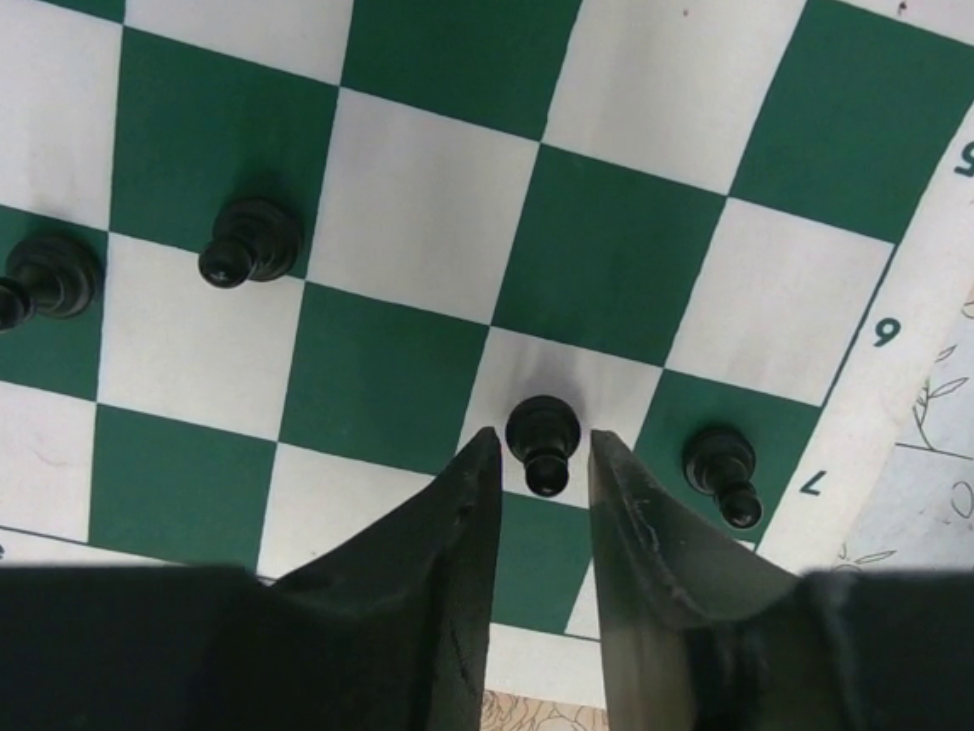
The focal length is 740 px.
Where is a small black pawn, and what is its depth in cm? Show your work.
Position in the image: (541, 432)
Endpoints: (518, 459), (579, 428)
Span in pixels = sqrt((579 - 518)^2 + (459 - 428)^2) = 68 px
Actual span ≈ 1.5 cm
Distance = focal length * actual span / span in pixels = 740 * 1.5 / 68 = 16.3 cm
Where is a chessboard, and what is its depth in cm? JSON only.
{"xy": [646, 160], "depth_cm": 13.7}
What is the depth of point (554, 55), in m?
0.13
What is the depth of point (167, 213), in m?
0.14
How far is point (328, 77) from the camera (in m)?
0.13
